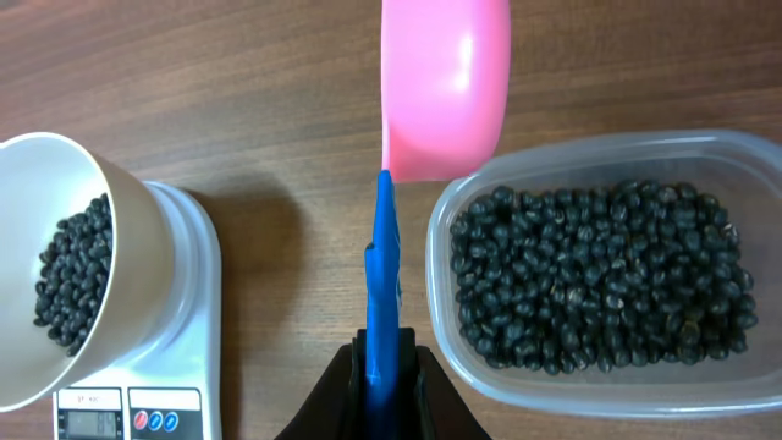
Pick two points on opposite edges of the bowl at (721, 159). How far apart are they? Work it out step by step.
True span ≈ 12.2 cm
Opposite edges: (604, 137), (604, 416)
Span in the image = 416 − 137 = 279 px
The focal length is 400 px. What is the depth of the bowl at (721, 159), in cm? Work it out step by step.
Depth = focal length × true span / span in the image = 400 × 12.2 / 279 = 17.5 cm
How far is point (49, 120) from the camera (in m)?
0.404
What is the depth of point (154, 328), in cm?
26.9
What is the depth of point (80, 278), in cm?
28.6
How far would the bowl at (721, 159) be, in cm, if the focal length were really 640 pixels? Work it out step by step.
Depth = focal length × true span / span in the image = 640 × 12.2 / 279 = 28.0 cm
